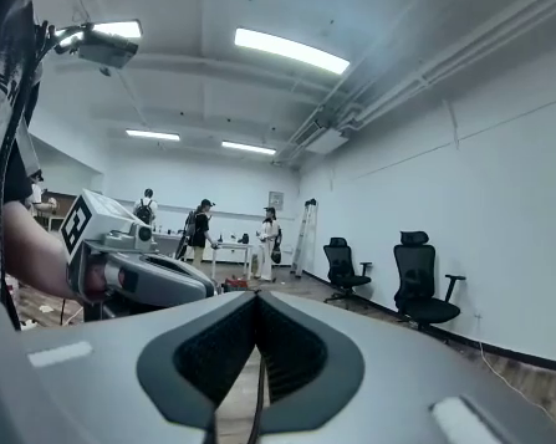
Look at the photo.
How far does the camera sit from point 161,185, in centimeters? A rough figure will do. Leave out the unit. 440
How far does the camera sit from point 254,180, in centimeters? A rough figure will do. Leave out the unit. 521
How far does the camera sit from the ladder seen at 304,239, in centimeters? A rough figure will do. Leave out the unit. 487
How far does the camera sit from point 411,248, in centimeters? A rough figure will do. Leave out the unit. 186
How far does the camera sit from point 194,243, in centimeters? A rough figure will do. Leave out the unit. 304
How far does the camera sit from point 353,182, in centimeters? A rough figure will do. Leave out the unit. 333
